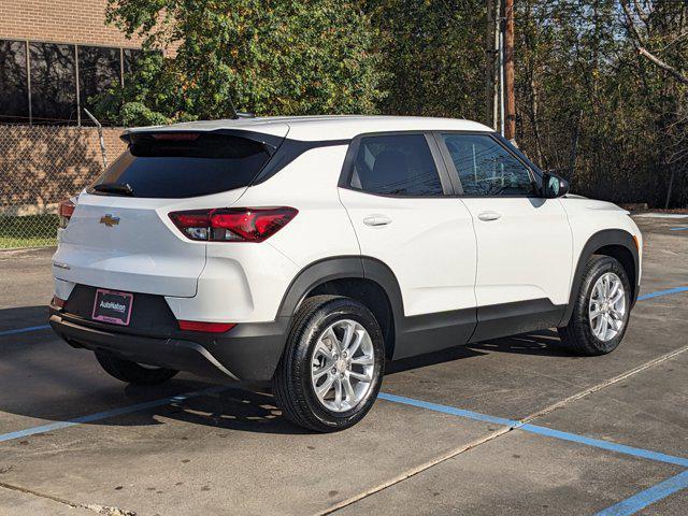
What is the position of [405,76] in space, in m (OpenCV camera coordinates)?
(1.72, -5.03, 27.95)

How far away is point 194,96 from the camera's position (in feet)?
60.0

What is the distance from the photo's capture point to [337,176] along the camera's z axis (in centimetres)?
590

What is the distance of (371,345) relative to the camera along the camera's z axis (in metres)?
5.95

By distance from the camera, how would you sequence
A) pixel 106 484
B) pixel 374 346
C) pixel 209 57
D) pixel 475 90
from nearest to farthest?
pixel 106 484, pixel 374 346, pixel 209 57, pixel 475 90

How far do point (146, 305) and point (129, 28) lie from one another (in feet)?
46.0

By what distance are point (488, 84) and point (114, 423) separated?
1848 centimetres

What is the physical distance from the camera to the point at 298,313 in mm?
5586

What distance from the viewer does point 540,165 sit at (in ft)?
93.9

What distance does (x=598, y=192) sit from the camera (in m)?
26.2

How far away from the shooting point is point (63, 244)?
6184mm

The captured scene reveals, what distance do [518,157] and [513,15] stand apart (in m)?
18.1

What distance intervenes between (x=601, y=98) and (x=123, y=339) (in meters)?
22.2

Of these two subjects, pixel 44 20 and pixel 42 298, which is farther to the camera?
pixel 44 20

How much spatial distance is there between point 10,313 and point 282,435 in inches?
205

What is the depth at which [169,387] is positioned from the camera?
698cm

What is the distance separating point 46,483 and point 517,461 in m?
2.38

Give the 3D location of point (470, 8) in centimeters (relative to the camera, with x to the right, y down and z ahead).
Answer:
(339, -671, 2705)

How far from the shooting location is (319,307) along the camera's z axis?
563 cm

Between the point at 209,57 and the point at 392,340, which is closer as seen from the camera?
the point at 392,340

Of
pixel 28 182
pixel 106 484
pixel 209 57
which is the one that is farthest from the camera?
pixel 28 182

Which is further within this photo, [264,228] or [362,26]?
[362,26]

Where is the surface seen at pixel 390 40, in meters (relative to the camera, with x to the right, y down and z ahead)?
(1.26, -5.87, 27.16)
